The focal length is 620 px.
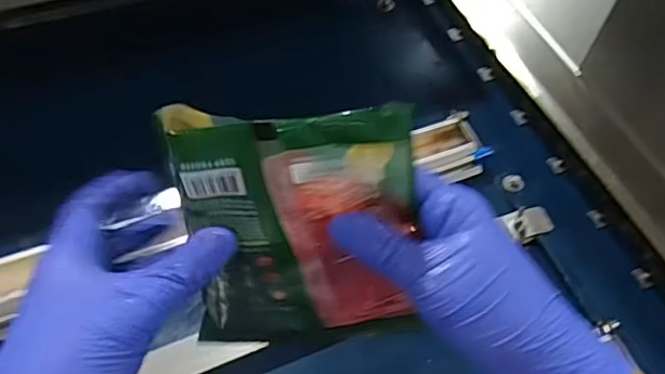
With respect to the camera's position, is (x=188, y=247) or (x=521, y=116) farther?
(x=521, y=116)

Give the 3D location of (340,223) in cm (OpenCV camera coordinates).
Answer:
(0.4, 1.7, 28.0)

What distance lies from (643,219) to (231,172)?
395mm

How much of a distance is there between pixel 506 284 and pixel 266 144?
0.404 ft

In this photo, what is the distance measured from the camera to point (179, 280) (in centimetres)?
26.9

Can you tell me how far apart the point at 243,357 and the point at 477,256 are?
9.73 inches

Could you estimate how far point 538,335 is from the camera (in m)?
0.270

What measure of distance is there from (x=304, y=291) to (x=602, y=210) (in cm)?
36.7

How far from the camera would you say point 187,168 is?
27.4cm

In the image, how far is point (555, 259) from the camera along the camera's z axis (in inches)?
20.38

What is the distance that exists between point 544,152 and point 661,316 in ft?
0.580

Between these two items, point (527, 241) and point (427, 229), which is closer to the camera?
point (427, 229)

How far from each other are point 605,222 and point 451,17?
28.1 centimetres

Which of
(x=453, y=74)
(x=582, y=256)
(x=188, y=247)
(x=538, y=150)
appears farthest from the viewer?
(x=453, y=74)

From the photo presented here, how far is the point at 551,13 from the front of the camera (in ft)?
2.223

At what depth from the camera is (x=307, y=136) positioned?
0.822 feet

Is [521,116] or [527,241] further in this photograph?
[521,116]

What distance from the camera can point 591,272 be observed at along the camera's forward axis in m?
0.516

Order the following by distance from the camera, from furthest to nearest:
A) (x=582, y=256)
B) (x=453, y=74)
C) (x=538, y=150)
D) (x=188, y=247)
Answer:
(x=453, y=74)
(x=538, y=150)
(x=582, y=256)
(x=188, y=247)

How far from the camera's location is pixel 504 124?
23.95 inches

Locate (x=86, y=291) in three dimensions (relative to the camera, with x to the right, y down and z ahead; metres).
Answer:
(-0.101, 0.042, 0.256)

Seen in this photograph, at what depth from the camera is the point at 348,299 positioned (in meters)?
0.297

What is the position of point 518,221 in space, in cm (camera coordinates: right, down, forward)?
(16.1, 3.0, 53.1)
